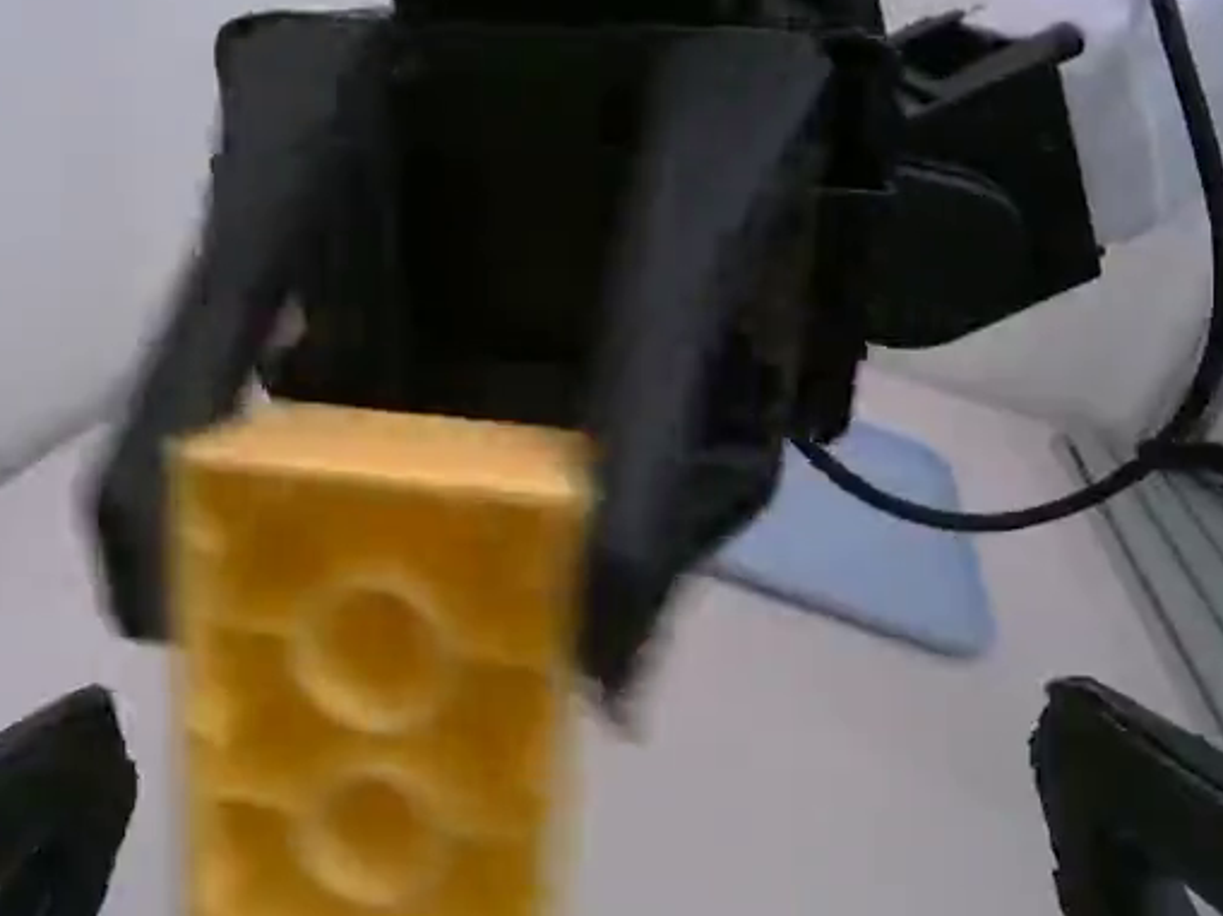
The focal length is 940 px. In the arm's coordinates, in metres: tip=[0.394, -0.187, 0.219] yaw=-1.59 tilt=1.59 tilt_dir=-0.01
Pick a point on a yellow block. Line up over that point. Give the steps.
Yellow block: at (376, 563)
Spot straight below the gripper: (585, 734)
Gap right in the image: about -0.022 m
Gap up in the image: about -0.013 m, after correcting for the viewing angle (in raw pixels, the point is above the landing spot)
Image right, in the arm's axes = (cos(yaw), sin(yaw)) = (cos(-1.59), sin(-1.59)) = (-0.019, -1.000)
Image up, in the arm's axes = (-sin(yaw), cos(yaw)) = (1.000, -0.019)
Move = gap right * image right + gap up * image up = -0.022 * (-0.019, -1.000) + (-0.013) * (1.000, -0.019) = (-0.013, 0.022) m
Goal = tip + move = (0.394, -0.187) + (-0.013, 0.022) = (0.381, -0.165) m
Length of the move = sqrt((-0.013)^2 + 0.022^2) = 0.026 m
Lined up before moving (within 0.02 m)? 0.026 >= 0.02, so no
